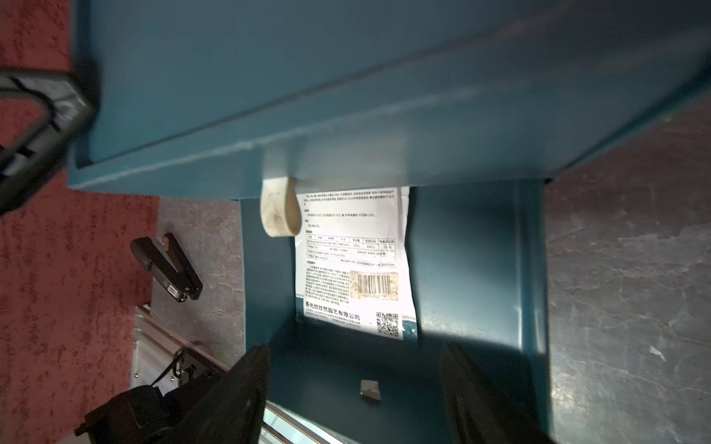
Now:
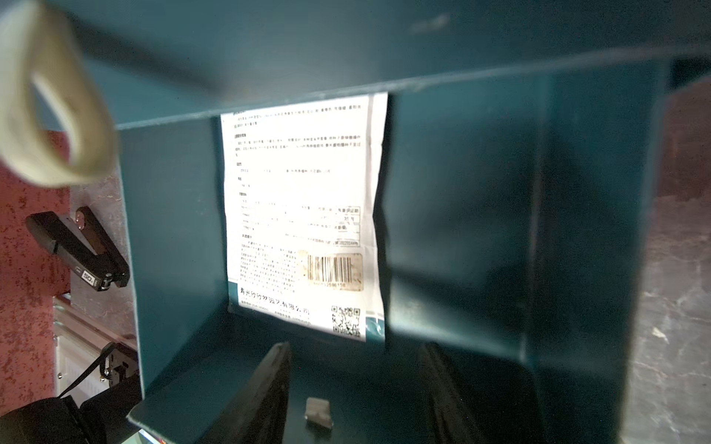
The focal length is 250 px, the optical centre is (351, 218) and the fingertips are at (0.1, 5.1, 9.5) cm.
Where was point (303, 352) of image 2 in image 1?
[354, 349]
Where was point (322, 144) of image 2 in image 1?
[367, 196]
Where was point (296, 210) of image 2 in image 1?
[348, 242]
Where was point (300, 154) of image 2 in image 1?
[351, 203]
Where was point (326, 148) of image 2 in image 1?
[370, 199]
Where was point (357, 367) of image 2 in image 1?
[397, 360]
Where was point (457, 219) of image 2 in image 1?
[469, 252]
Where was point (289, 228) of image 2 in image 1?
[343, 255]
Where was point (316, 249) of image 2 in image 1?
[363, 269]
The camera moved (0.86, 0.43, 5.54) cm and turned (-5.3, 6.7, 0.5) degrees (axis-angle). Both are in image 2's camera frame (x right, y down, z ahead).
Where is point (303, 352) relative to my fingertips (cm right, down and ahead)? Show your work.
Match in image 1: (354, 349)
Lens distortion: small
With the camera's turn undone = (354, 349) rotated by (5.3, -6.7, -0.5) degrees = (326, 321)
Shift in y = 321 - 352 = -31 px
Pixels from centre = 321 - 218 = 103 px
Depth = (focal length * move down - pixels from centre * move ahead) / shift = (250 * 0.43 - 103 * 5.54) / (-31) = (107.5 - 570.62) / (-31) = -463.12 / (-31) = 14.9 cm
Right of the camera ~ -2.8 cm
Down from the camera ~ 7.5 cm
From the fingertips = (right, down, depth) - fingertips = (-2.8, 7.5, 14.9) - (0.1, 5.1, 9.5) = (-2.9, 2.4, 5.4) cm
Between the fingers? no
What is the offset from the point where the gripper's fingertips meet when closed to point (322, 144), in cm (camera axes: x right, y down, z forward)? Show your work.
Match in image 1: (367, 196)
Lens distortion: small, but non-square pixels can throw off triangulation
Depth ~ 12.8 cm
Right of the camera ~ -1.5 cm
Down from the camera ~ -3.5 cm
From the fingertips = (right, down, depth) - fingertips = (-1.5, -3.5, 12.8) - (0.1, 5.1, 9.5) = (-1.6, -8.6, 3.3) cm
Between the fingers? no
